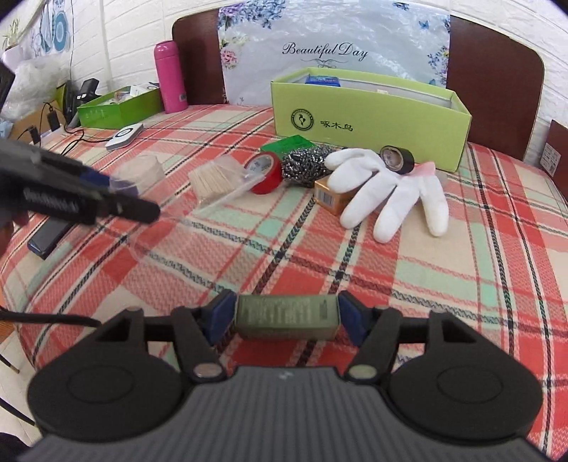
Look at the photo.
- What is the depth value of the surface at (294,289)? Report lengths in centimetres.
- 18.9 centimetres
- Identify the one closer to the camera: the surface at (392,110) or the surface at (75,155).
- the surface at (392,110)
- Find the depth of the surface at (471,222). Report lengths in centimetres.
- 23.8 centimetres
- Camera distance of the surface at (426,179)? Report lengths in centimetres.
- 25.4 centimetres
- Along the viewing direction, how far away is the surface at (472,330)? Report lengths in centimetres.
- 6.7 centimetres
